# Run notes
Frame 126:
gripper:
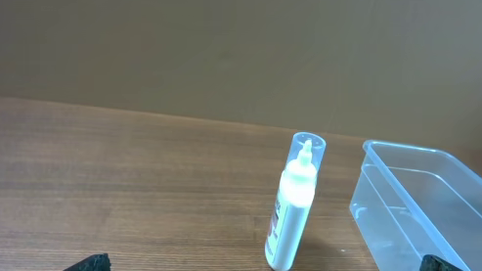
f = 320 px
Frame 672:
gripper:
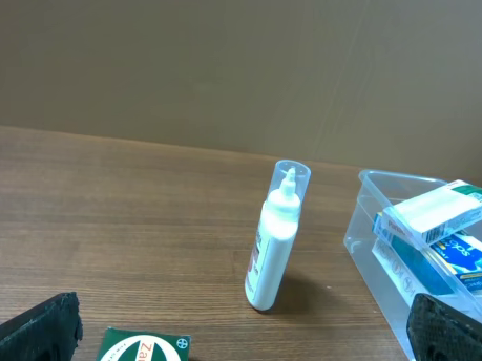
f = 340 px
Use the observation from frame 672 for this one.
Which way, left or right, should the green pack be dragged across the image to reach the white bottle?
right
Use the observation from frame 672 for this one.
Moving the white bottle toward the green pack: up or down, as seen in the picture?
down
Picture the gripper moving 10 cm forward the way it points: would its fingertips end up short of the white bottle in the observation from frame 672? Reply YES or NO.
YES.
